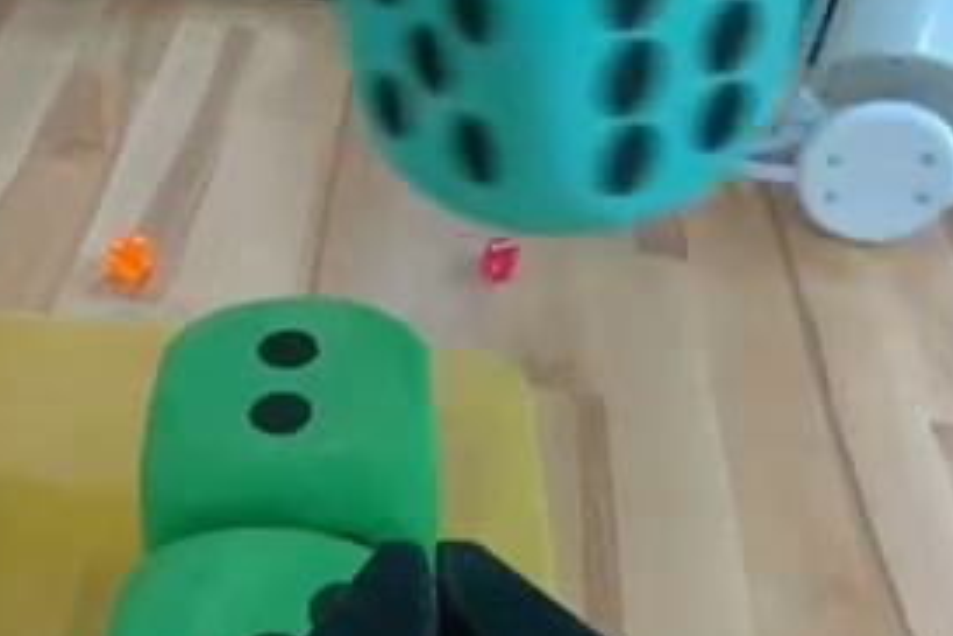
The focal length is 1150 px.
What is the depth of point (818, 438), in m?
0.44
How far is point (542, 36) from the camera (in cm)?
23.8
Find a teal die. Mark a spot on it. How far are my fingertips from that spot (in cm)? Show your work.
Where the fingertips would meet: at (454, 616), depth ≈ 10.9 cm
Teal die: at (574, 19), depth ≈ 23.5 cm
Ahead = object depth - fingertip depth = 23.5 - 10.9 = 12.6 cm
Right of the fingertips ≈ 3.7 cm
Down from the fingertips ≈ -10.1 cm
Distance = sqrt(ahead^2 + right^2 + down^2) = sqrt(12.6^2 + 3.7^2 + (-10.1)^2) = 16.6 cm
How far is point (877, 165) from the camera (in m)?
0.51
